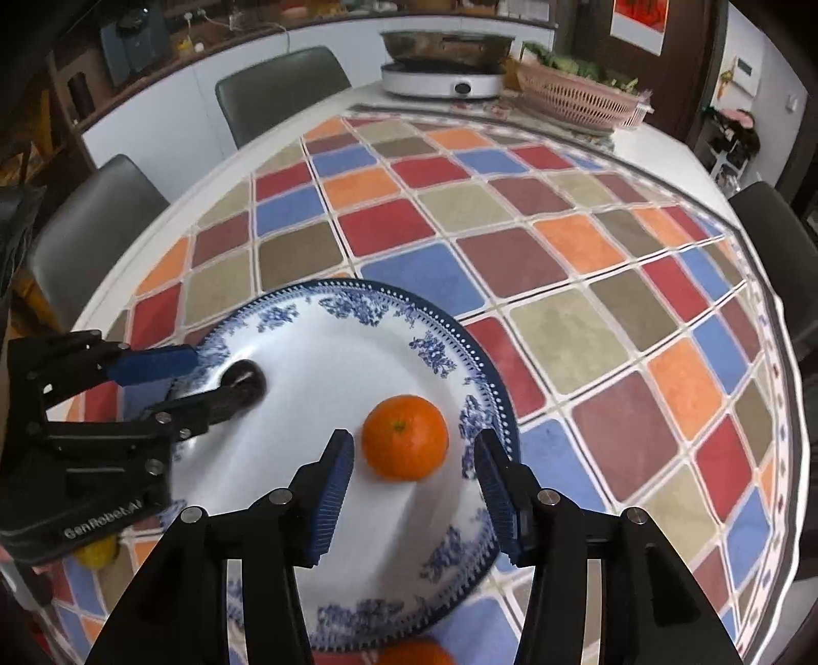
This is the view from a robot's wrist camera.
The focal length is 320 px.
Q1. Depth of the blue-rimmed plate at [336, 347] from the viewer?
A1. 18.4 centimetres.

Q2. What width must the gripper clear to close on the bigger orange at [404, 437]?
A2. 3.9 centimetres.

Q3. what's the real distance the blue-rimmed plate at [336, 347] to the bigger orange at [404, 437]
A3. 7.9 centimetres.

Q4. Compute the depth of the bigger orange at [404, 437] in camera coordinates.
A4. 12.9 centimetres.

